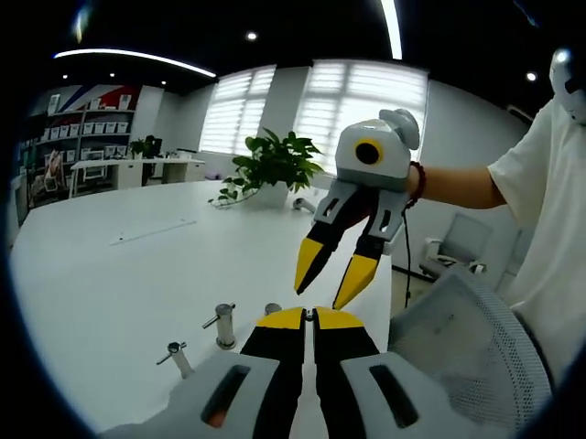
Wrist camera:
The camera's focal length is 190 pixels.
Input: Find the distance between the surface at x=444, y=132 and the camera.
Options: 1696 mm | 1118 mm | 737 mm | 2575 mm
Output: 1696 mm
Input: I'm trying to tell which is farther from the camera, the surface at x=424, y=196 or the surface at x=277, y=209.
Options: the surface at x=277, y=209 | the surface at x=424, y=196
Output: the surface at x=277, y=209
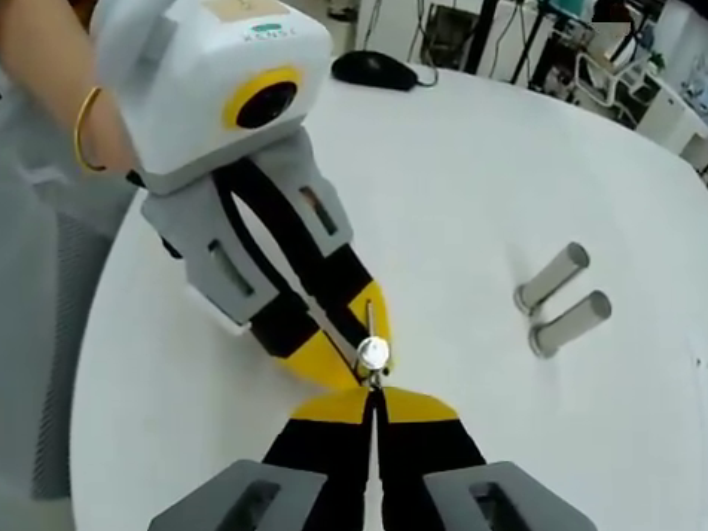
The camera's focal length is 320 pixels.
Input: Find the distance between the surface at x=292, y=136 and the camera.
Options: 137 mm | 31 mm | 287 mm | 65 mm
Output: 137 mm
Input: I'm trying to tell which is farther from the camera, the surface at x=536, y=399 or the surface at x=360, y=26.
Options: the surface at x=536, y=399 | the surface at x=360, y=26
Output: the surface at x=360, y=26
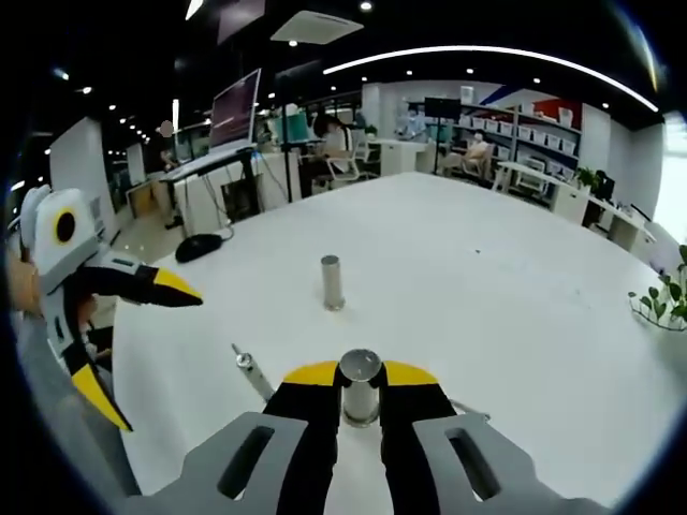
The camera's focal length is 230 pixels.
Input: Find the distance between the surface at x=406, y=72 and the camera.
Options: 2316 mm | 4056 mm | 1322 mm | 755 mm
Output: 4056 mm
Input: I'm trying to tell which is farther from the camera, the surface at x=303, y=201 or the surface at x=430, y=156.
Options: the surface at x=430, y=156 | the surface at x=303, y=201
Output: the surface at x=430, y=156
